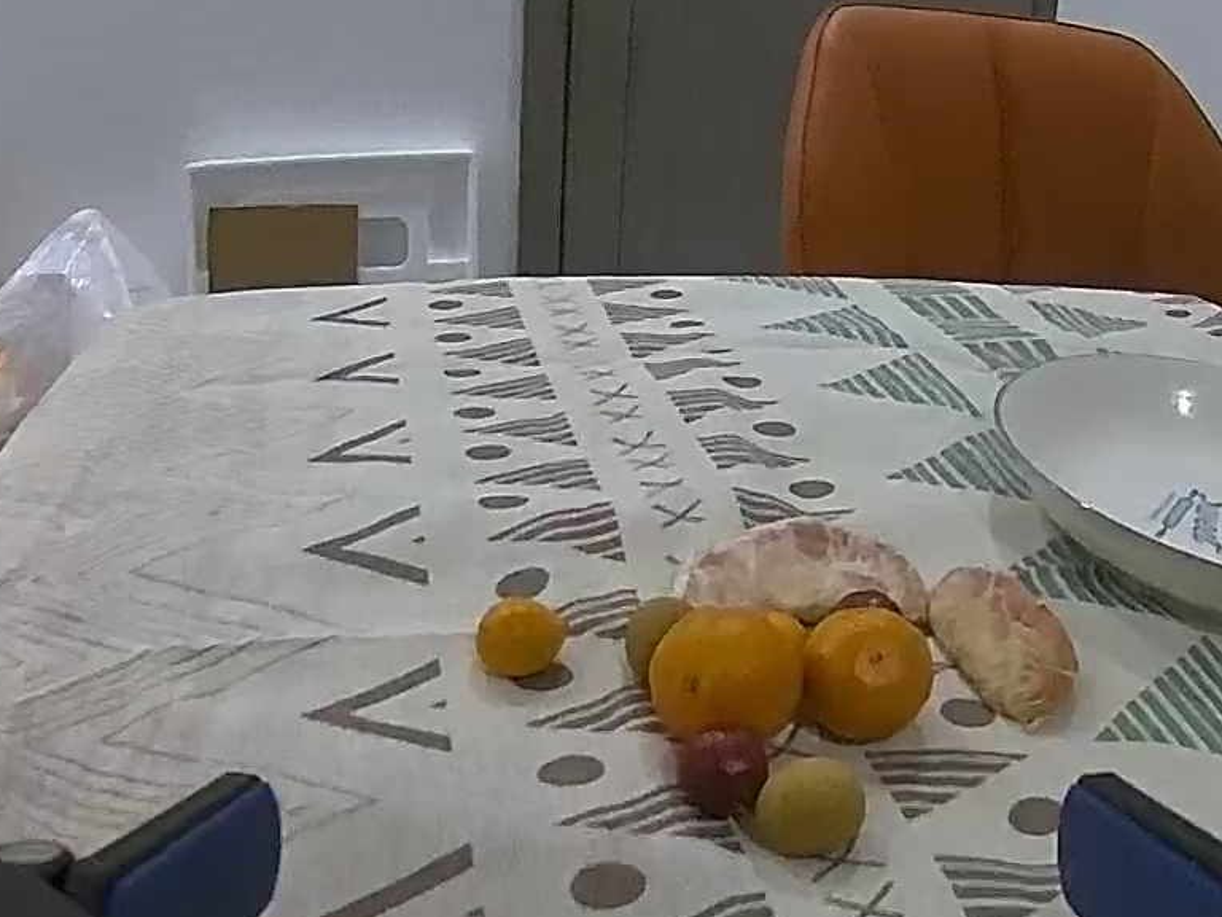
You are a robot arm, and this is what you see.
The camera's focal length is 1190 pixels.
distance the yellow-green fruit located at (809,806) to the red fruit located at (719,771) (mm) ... 25
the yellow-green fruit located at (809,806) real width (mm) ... 27
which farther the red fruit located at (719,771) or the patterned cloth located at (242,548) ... patterned cloth
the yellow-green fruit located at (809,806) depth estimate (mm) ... 294
